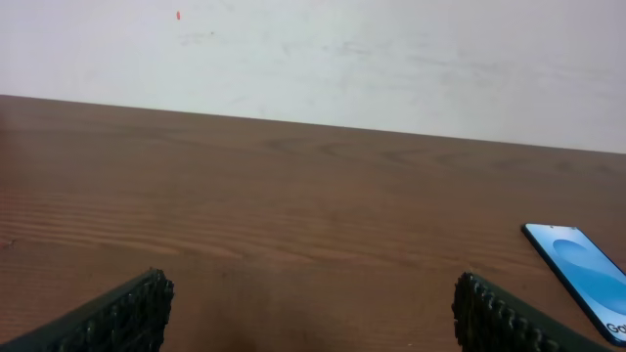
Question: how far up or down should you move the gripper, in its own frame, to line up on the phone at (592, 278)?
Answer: down by 17.1 centimetres

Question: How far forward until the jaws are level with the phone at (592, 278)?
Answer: around 18.1 centimetres

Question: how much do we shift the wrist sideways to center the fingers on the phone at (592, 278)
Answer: right by 29.3 centimetres

